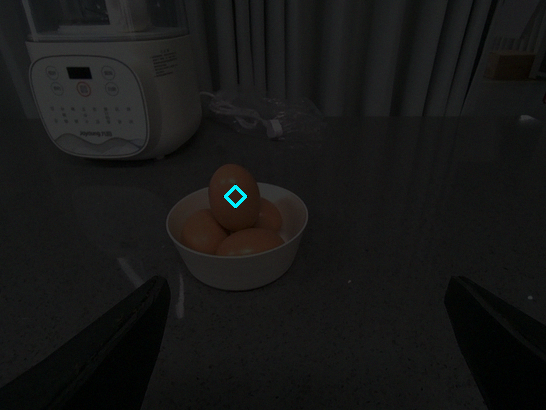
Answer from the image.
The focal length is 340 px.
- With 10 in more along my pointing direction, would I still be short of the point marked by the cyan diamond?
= No.
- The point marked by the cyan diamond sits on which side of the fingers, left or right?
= left
